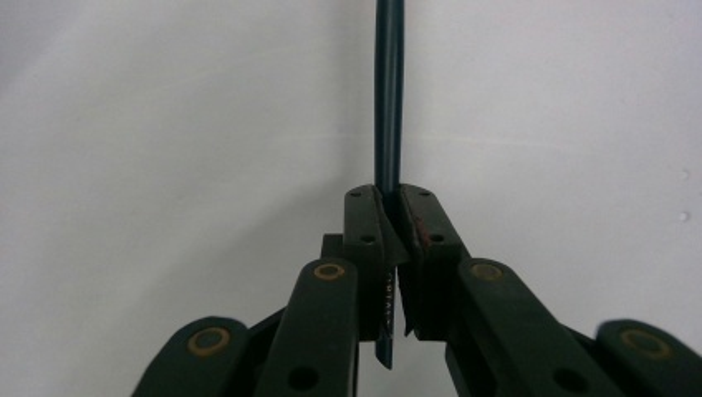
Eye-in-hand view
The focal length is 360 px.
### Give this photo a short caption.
Black gripper holding a slim dark stick over a white surface

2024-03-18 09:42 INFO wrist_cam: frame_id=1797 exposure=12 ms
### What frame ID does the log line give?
1797

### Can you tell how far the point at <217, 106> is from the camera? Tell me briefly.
About 11.3 centimeters from the camera.

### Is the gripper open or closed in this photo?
Closed around an object

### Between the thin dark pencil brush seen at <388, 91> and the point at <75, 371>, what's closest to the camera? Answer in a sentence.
The thin dark pencil brush seen at <388, 91> is nearer.

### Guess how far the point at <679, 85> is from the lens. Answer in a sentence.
I'd say 12.7 centimeters.

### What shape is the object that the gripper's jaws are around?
It is long, thin and straight, like a rod.

